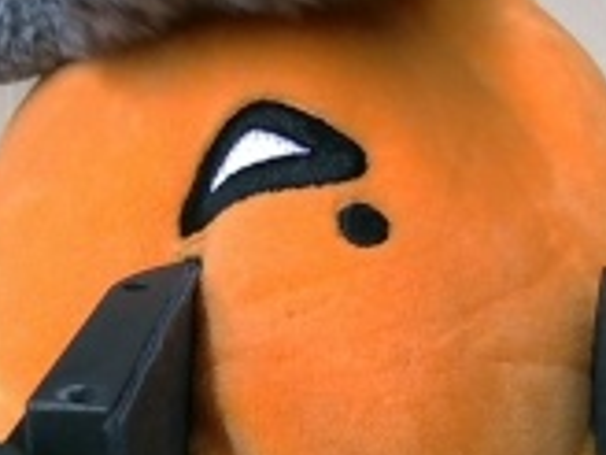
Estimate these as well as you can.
the spot at 49,405 depth estimate: 6.4 cm
the spot at 290,353–the spot at 593,323 distance: 3.8 cm
Euclidean the spot at 49,405–the spot at 123,438: 0.6 cm
the spot at 452,271 z distance from camera: 9.1 cm
dist the spot at 452,271 to the spot at 456,364: 1.1 cm
front-most of the spot at 123,438, the spot at 593,323: the spot at 123,438
